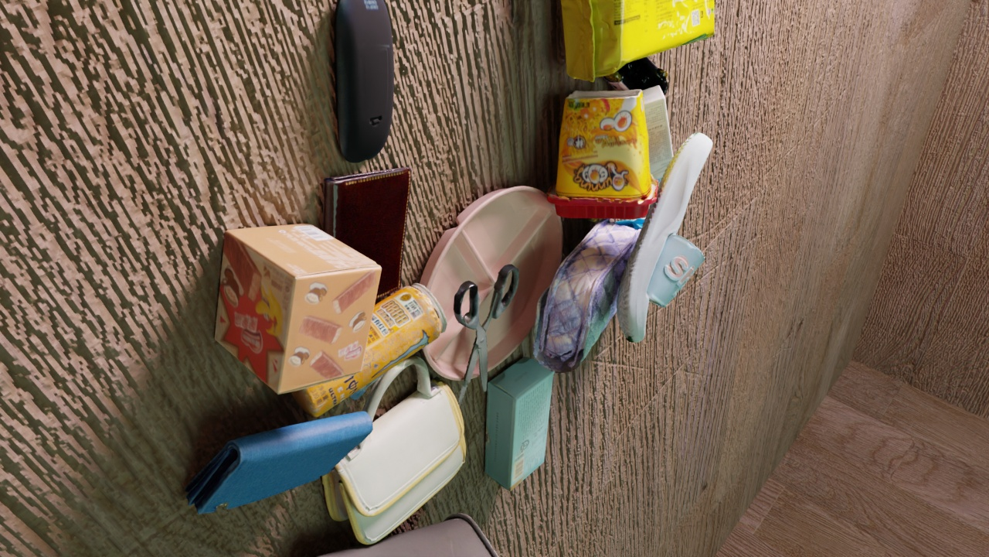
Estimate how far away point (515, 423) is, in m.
0.914
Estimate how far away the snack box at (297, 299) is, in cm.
54.2
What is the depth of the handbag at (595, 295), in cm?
87.5
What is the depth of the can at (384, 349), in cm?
63.8
